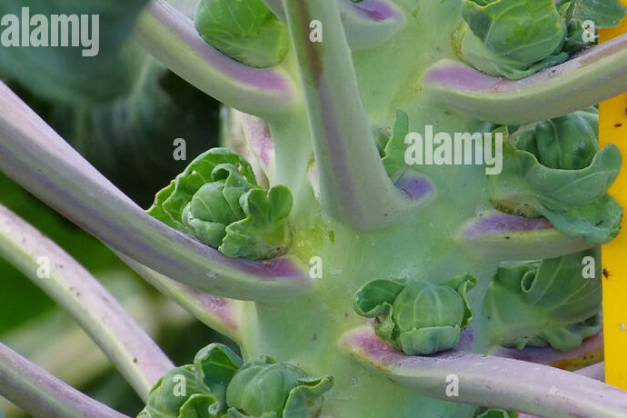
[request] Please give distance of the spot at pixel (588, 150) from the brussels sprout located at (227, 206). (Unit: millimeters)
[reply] approximately 65 mm
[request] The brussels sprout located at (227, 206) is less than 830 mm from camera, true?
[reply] yes
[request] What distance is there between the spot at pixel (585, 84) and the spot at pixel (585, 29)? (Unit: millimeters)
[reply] approximately 24 mm
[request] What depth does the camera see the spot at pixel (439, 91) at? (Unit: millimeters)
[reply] approximately 360 mm
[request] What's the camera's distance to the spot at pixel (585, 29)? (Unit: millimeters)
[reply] approximately 361 mm
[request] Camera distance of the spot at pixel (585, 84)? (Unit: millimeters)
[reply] approximately 339 mm
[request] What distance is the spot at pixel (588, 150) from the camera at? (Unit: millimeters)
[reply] approximately 361 mm
